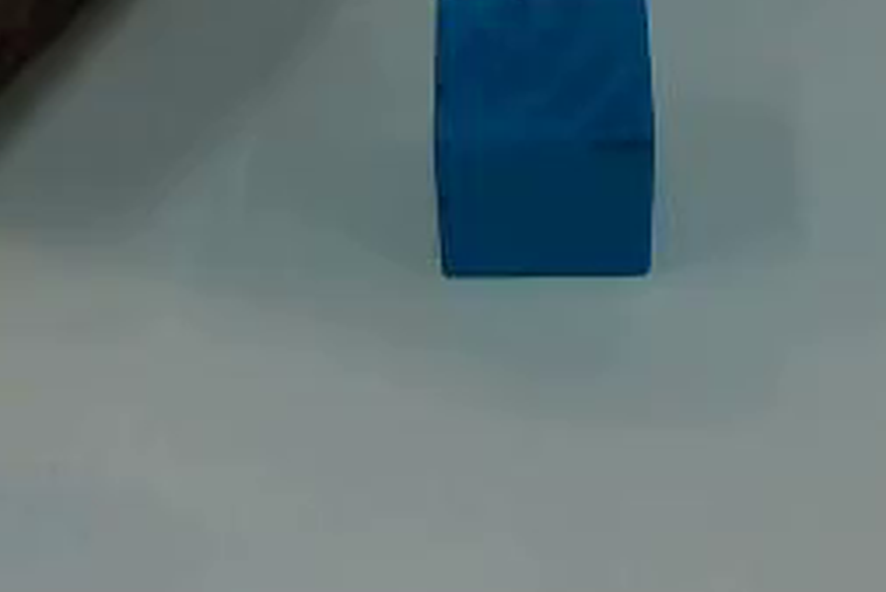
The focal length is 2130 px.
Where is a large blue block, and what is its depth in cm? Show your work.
Position in the image: (544, 131)
Edges: (435, 132), (652, 127)
Apparent size = √((652 - 435)² + (132 - 127)²) = 217 px
Physical size ≈ 4.8 cm
Depth = focal length · physical size / apparent size = 2130 · 4.8 / 217 = 47.1 cm
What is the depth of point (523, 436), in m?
0.48
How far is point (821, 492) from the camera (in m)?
0.46
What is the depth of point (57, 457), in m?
0.48
